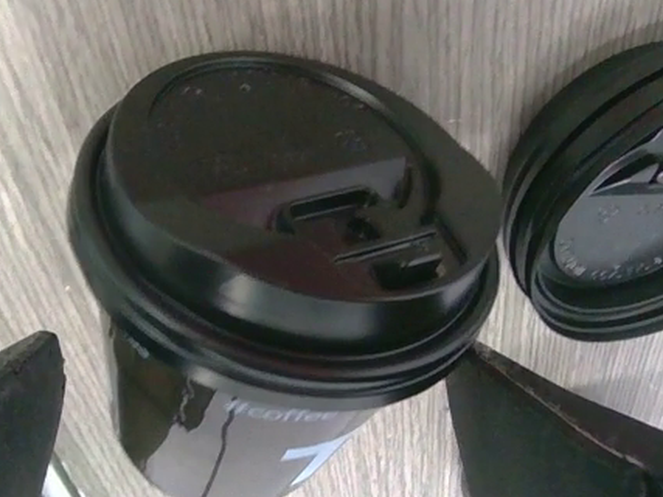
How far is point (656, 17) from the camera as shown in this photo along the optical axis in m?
0.186

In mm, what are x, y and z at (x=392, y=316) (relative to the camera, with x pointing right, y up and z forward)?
(9, -10, 105)

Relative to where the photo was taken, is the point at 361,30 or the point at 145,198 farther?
the point at 361,30

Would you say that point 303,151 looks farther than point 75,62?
No

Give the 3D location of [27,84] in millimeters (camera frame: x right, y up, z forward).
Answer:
(-75, 40, 159)

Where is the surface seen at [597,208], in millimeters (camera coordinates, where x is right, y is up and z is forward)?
(71, 11, 189)

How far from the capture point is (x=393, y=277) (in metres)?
0.111

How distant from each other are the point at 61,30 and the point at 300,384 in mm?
107

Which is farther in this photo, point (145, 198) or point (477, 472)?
point (477, 472)

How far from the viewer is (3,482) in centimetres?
10.9

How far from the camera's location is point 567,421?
97 mm

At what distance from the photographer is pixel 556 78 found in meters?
0.190

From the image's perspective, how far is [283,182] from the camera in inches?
4.77

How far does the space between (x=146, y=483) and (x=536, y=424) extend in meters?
0.206

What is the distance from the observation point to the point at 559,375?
10.74 inches

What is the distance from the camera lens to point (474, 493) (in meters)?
0.130

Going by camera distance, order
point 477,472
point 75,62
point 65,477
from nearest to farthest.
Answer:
1. point 477,472
2. point 75,62
3. point 65,477

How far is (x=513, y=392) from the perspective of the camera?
0.367ft

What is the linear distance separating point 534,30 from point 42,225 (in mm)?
143

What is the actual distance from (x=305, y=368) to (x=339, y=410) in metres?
0.012

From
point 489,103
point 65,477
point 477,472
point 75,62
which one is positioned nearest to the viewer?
point 477,472

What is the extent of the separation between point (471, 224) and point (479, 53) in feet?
0.245

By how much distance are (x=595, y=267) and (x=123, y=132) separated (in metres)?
0.149
